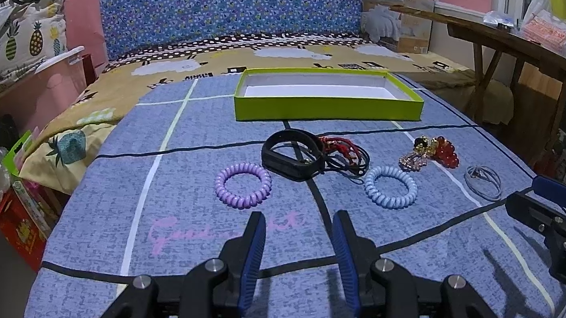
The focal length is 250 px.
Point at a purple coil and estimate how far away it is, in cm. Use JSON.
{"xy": [228, 198], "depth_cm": 19.8}
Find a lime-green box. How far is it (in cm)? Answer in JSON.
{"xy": [340, 85], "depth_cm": 46.0}
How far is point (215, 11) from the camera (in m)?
1.214
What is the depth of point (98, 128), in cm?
46.3
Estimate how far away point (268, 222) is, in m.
0.184
